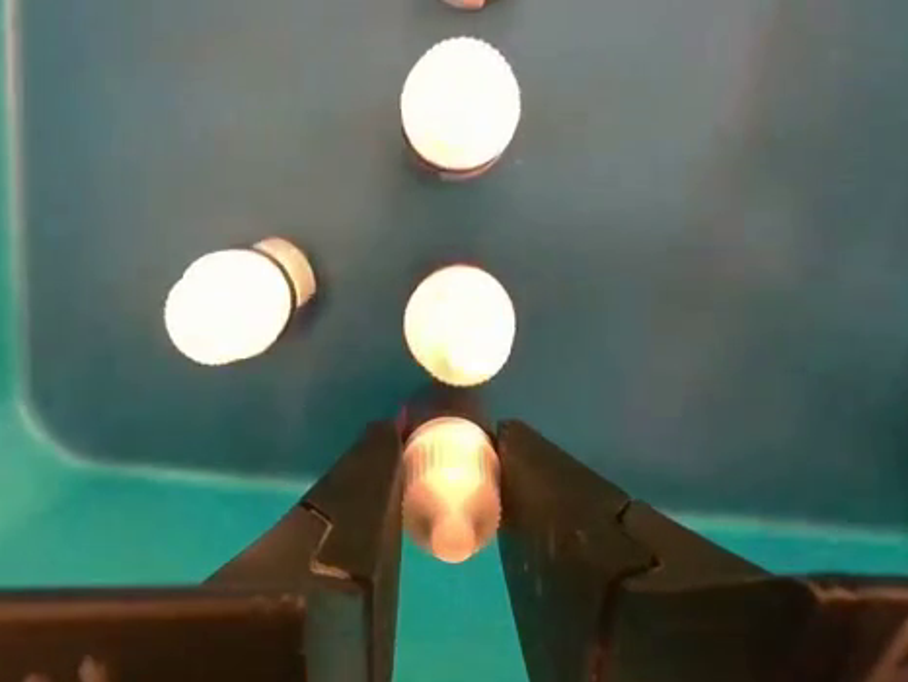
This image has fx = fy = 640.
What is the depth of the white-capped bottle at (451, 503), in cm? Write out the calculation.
Real span ≈ 2.2 cm
Endpoints: (451, 417), (451, 562)
Span in pixels = 562 - 417 = 145 px
Distance = focal length × real span / span in pixels = 640 × 2.2 / 145 = 9.7 cm
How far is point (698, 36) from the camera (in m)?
0.124
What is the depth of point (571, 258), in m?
0.133
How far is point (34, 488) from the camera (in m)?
0.134
